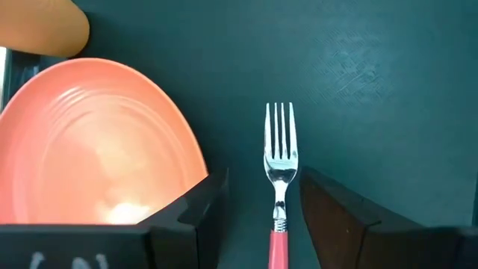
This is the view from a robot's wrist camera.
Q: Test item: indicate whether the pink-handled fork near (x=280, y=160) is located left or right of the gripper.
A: Right.
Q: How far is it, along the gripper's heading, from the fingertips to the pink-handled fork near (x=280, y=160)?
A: 0.081 m.
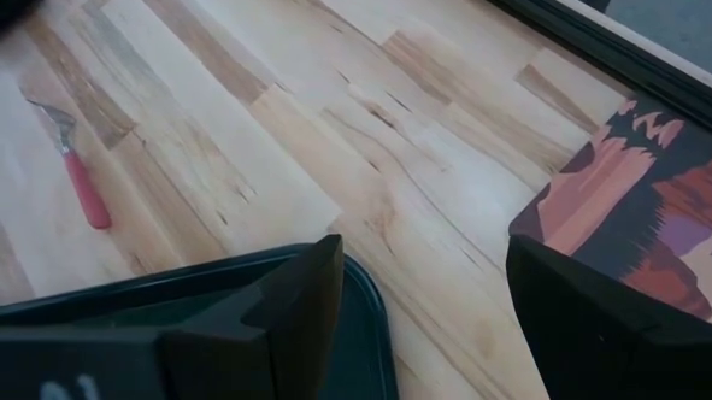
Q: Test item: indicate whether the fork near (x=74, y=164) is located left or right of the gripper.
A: Left.
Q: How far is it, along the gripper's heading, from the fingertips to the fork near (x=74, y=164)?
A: 0.289 m.
